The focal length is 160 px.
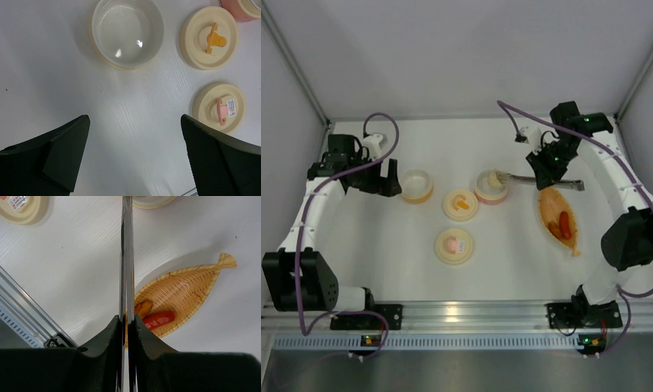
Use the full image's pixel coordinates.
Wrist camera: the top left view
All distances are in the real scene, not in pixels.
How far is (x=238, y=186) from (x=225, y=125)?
0.316 m

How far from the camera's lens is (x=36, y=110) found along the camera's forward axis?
0.890 ft

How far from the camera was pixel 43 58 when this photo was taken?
0.851ft

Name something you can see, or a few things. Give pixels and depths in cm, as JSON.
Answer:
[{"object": "open bowl", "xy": [127, 32], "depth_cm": 27.3}]

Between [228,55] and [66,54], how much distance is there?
0.306 meters

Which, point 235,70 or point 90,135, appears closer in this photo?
point 90,135

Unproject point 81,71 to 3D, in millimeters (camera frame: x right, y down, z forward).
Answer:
(-87, -45, 276)

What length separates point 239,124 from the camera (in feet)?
1.136

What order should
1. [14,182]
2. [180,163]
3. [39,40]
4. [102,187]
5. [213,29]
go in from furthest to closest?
[180,163], [102,187], [213,29], [39,40], [14,182]

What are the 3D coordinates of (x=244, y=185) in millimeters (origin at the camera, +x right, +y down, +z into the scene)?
(45, 35, 64)

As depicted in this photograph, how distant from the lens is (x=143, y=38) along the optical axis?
27.8 cm

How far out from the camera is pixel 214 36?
29.3cm

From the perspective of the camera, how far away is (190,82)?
0.321 m

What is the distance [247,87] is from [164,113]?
202 mm

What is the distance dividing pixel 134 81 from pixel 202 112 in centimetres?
15.3

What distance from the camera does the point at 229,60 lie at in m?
0.313

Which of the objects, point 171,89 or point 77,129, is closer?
point 77,129

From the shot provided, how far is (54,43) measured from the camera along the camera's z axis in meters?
0.259
